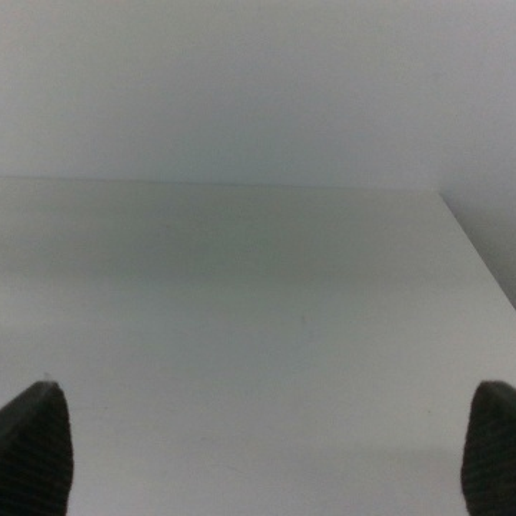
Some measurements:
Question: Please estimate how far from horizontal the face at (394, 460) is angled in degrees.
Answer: 0

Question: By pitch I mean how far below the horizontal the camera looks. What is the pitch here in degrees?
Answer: 28

